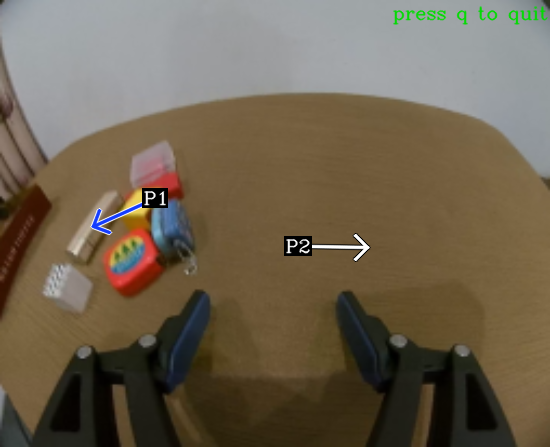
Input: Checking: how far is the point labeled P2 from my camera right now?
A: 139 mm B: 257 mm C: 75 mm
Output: A
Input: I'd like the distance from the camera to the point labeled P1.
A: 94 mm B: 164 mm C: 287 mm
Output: B
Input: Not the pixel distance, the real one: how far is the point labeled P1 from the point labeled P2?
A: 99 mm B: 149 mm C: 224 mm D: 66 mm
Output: C
